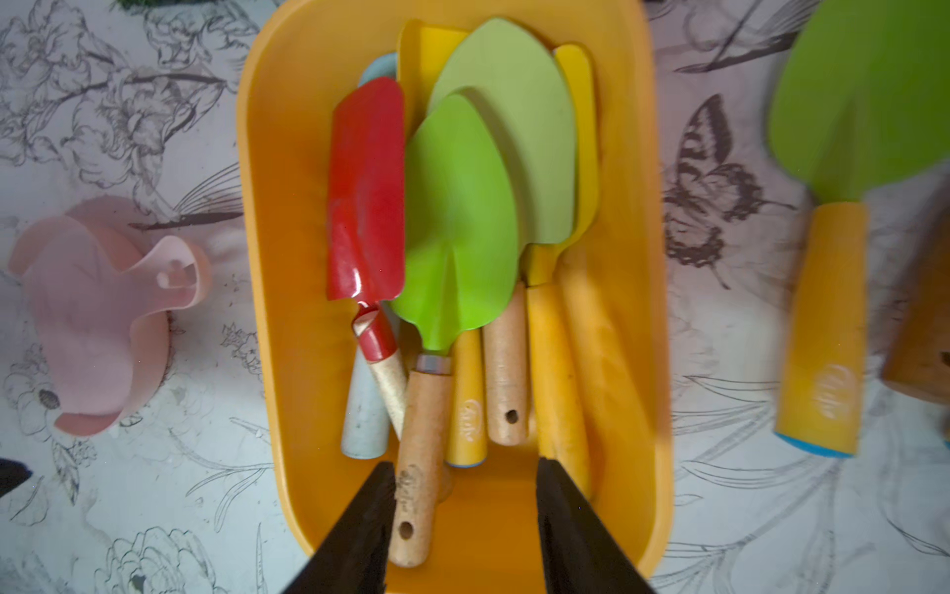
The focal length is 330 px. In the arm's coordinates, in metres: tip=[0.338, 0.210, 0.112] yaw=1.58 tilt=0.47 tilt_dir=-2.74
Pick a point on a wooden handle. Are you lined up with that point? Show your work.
Wooden handle: at (506, 341)
Where the gripper would land: (497, 393)
Offset right in the picture: about 0.003 m
Offset up in the picture: about 0.025 m
Picture right, in the arm's axes = (cos(yaw), sin(yaw)) = (cos(1.58), sin(1.58)) = (-0.009, 1.000)
Picture up, in the arm's axes = (-sin(yaw), cos(yaw)) = (-1.000, -0.009)
Move = offset right * picture right + offset up * picture up = 0.003 * (-0.009, 1.000) + 0.025 * (-1.000, -0.009) = (-0.025, 0.003) m
Target = tip + move = (0.338, 0.210) + (-0.025, 0.003) = (0.313, 0.213) m
Distance to move = sqrt((-0.025)^2 + 0.003^2) = 0.025 m
Lined up (within 0.02 m)? 0.025 >= 0.02, so no
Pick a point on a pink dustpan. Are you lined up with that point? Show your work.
Pink dustpan: at (100, 293)
Where the gripper would land: (497, 393)
Offset right in the picture: about -0.298 m
Offset up in the picture: about 0.044 m
Picture right, in the arm's axes = (cos(yaw), sin(yaw)) = (cos(1.58), sin(1.58)) = (-0.009, 1.000)
Picture up, in the arm's axes = (-sin(yaw), cos(yaw)) = (-1.000, -0.009)
Move = offset right * picture right + offset up * picture up = -0.298 * (-0.009, 1.000) + 0.044 * (-1.000, -0.009) = (-0.041, -0.298) m
Target = tip + move = (0.338, 0.210) + (-0.041, -0.298) = (0.297, -0.088) m
Distance to move = sqrt((-0.041)^2 + (-0.298)^2) = 0.301 m
Lined up (within 0.02 m)? 0.301 >= 0.02, so no
